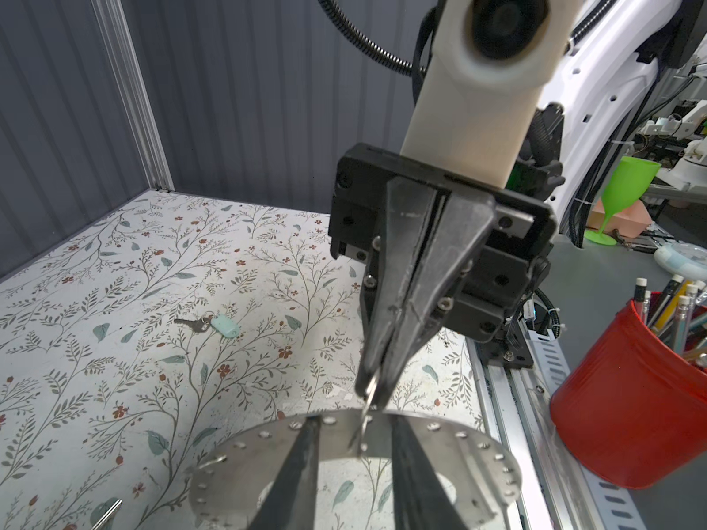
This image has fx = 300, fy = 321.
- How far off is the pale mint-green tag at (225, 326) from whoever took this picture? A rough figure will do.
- 419 mm.
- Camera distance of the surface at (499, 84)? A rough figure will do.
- 101 mm.
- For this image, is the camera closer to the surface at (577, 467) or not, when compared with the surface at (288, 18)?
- Yep.
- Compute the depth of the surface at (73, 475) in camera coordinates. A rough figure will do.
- 275 mm.
